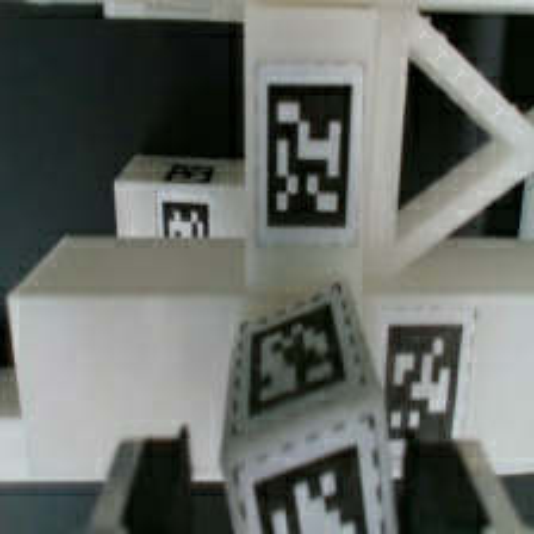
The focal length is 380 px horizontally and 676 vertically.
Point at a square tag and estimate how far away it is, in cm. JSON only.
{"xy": [308, 115], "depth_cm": 8.8}
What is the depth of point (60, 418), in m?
0.10
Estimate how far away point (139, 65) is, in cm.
18.1
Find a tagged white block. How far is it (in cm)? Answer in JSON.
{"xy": [303, 446], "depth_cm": 6.8}
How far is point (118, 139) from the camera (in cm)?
18.7
